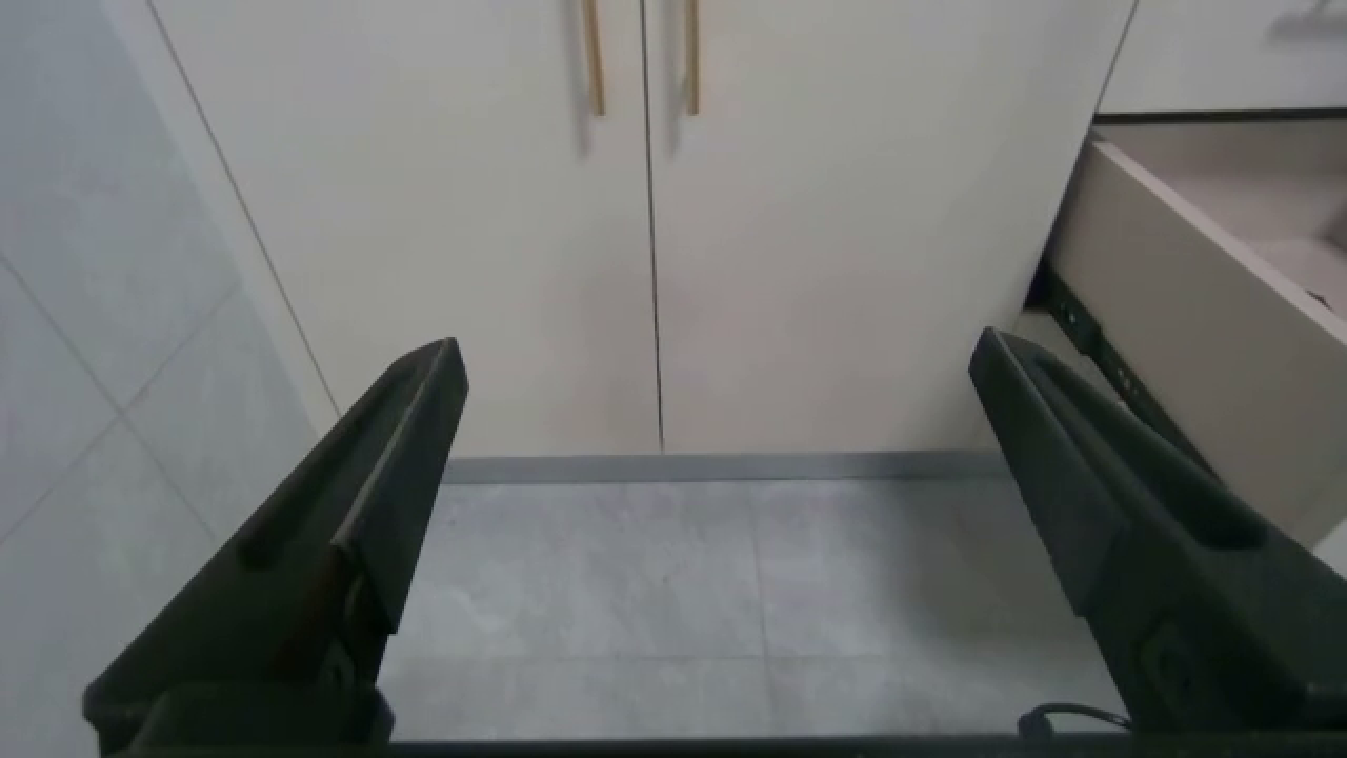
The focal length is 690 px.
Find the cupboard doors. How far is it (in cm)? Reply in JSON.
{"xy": [842, 211], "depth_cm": 68.1}
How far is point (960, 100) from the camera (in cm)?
60.7
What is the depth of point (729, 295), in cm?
75.0
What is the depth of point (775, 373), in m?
0.827
